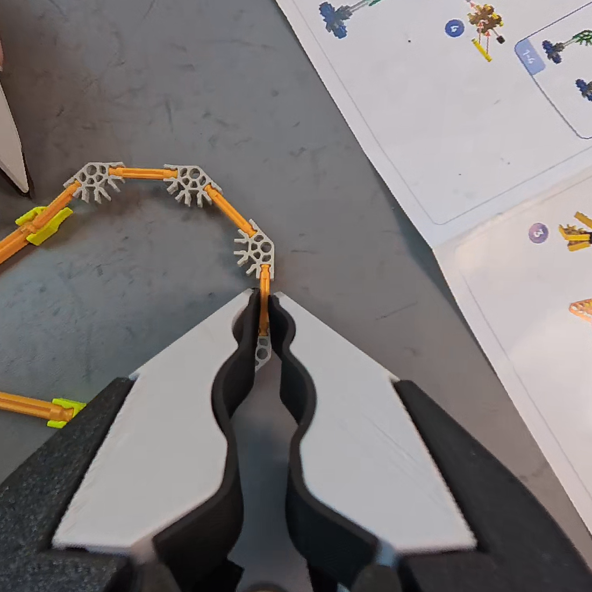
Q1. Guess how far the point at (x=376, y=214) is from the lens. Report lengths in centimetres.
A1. Maybe 16.6 centimetres.

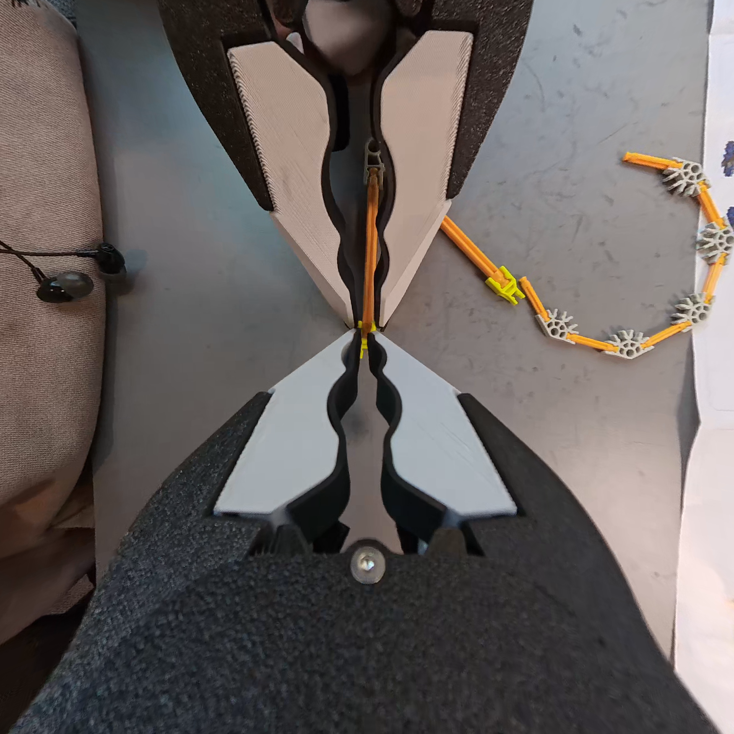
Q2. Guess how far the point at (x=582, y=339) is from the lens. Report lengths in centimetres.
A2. Maybe 15.4 centimetres.

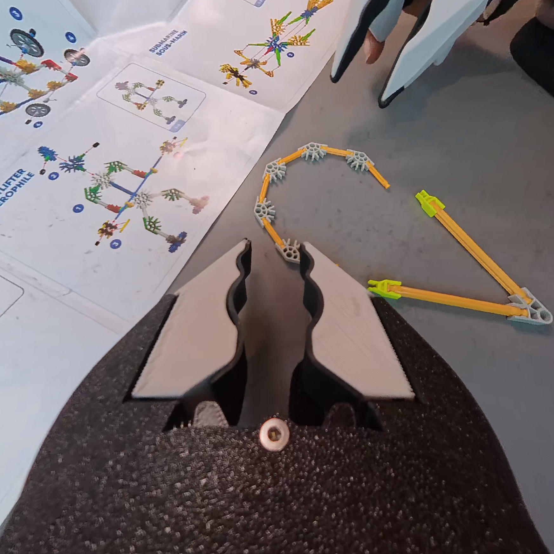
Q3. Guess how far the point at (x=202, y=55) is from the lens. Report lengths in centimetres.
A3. Maybe 22.1 centimetres.

